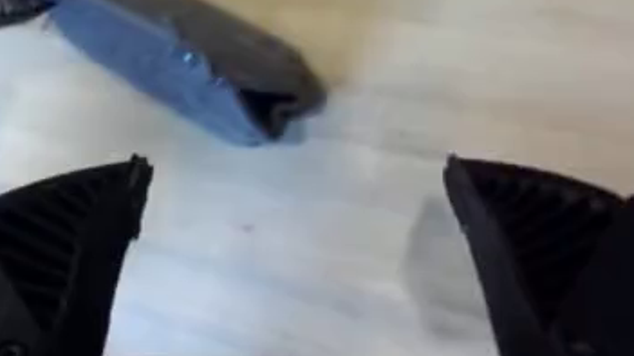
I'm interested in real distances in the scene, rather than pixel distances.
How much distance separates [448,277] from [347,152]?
4.14 inches

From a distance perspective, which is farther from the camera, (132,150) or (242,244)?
(132,150)

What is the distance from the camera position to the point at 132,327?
19.97 inches

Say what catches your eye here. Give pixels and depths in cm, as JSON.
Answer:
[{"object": "bag", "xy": [186, 56], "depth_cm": 39.8}]

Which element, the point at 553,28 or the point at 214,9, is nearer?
the point at 553,28

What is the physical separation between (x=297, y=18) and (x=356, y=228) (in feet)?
0.522

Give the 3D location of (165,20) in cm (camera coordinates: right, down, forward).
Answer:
(-9.5, -9.8, 40.4)

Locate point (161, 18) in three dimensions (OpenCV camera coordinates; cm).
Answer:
(-9.8, -10.0, 40.5)

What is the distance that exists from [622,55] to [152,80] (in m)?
0.306

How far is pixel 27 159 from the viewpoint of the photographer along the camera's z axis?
0.555 m

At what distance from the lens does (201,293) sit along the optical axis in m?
0.488

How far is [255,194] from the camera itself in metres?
0.479

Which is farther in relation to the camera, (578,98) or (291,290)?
(291,290)

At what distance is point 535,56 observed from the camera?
1.375 ft

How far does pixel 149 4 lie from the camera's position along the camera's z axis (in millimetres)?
419

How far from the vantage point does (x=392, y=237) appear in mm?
440

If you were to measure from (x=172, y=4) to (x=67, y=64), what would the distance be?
0.168 meters

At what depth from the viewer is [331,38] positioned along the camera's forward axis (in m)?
0.468
